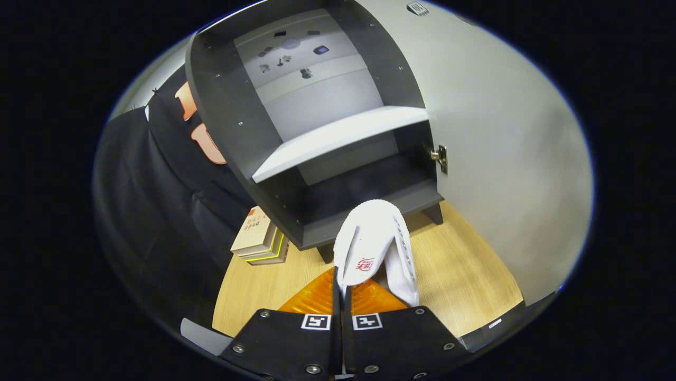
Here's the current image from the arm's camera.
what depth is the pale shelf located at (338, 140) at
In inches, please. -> 10.5
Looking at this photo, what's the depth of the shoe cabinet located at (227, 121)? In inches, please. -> 9.2
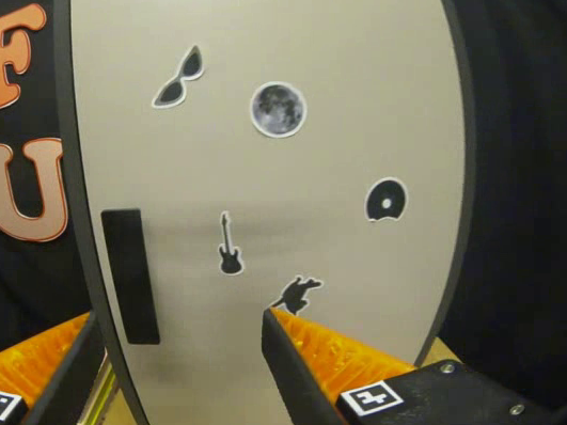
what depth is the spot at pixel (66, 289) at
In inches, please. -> 39.0
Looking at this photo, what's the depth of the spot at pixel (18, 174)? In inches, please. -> 32.4
